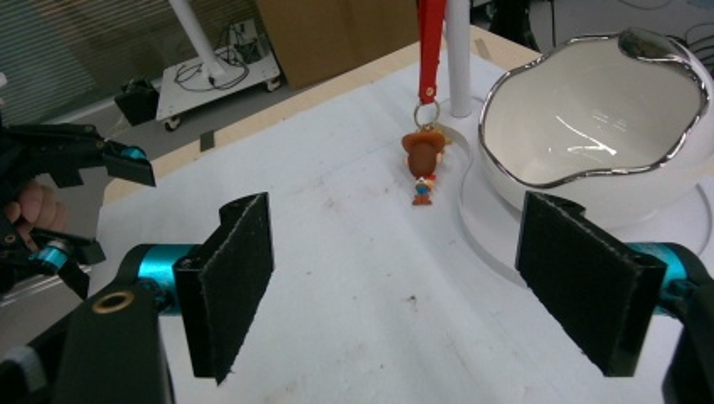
### How far away from the viewer does point column 302, row 285 sit?
It's roughly 294mm from the lens.

### how far between the small brown figurine keychain at column 420, row 164 and the red strap at column 433, row 41
Close to 106mm.

### Who is nearer to the camera, the red strap at column 433, row 41 or point column 204, row 113?
The red strap at column 433, row 41, by the look of it.

### Order point column 137, row 64 and the small brown figurine keychain at column 420, row 164 by distance to the camera: which is closest?
The small brown figurine keychain at column 420, row 164, by the look of it.

